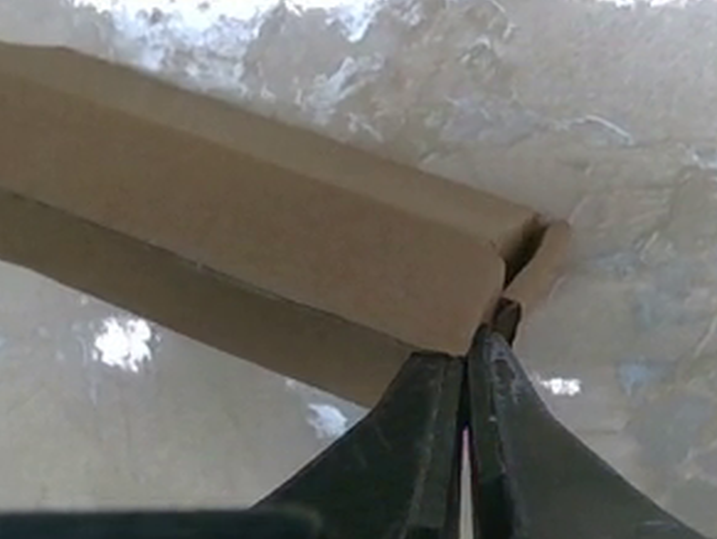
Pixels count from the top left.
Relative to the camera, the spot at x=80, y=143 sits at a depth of 17.0 cm.
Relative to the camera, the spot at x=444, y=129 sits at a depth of 22.9 cm.
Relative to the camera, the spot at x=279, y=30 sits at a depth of 23.7 cm.
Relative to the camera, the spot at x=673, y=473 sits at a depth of 22.6 cm.
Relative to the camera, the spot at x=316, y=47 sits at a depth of 23.5 cm.
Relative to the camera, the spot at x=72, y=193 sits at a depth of 16.2 cm.
